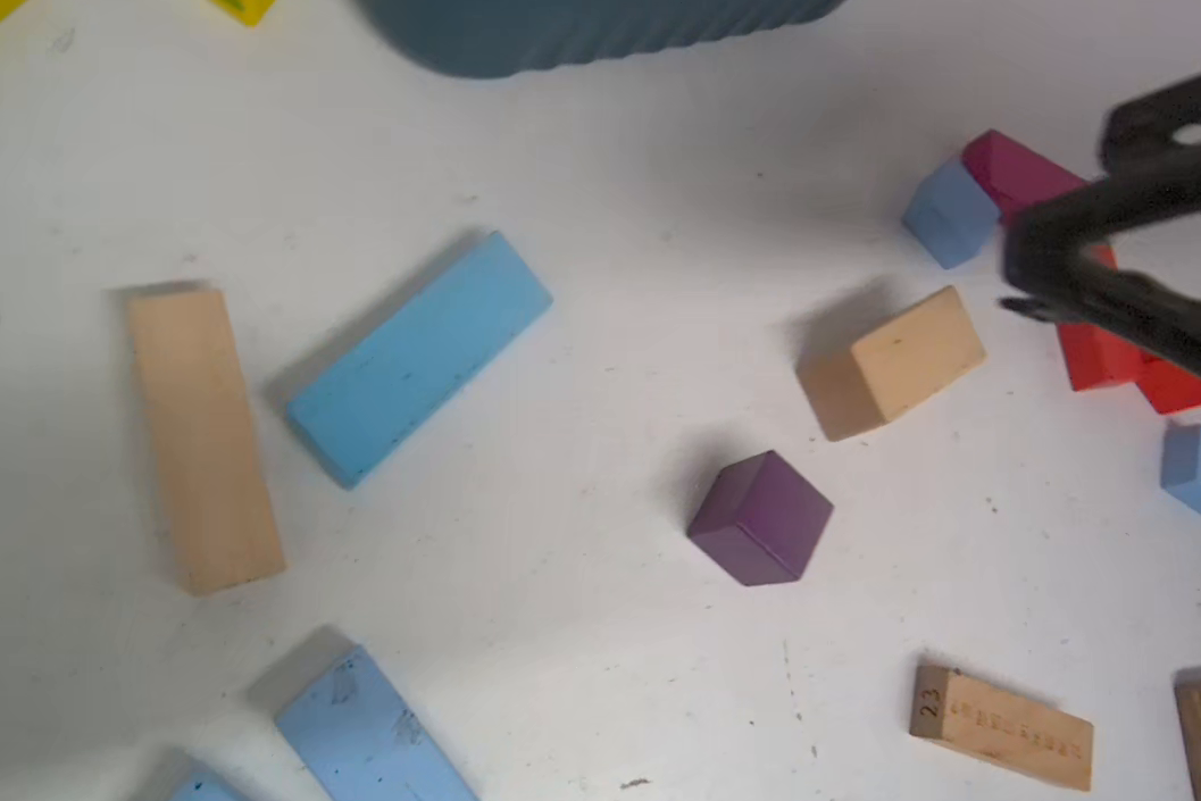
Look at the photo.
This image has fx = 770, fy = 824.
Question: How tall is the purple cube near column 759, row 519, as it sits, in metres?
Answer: As it sits, the purple cube near column 759, row 519 is 0.030 m tall.

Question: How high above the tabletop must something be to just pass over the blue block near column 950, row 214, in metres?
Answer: Measured up from the tabletop, the highest point of the blue block near column 950, row 214 is at 0.015 m.

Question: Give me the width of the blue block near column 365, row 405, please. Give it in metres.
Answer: From the image, the width of the blue block near column 365, row 405 is estimated at 0.028 m.

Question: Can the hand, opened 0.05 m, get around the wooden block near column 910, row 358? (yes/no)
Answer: Yes

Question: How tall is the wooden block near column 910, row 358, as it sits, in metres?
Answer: The wooden block near column 910, row 358 stands 0.030 m high.

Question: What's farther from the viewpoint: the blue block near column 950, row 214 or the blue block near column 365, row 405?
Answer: Between the blue block near column 365, row 405 and the blue block near column 950, row 214, the one that lies farther from the camera is the blue block near column 950, row 214.

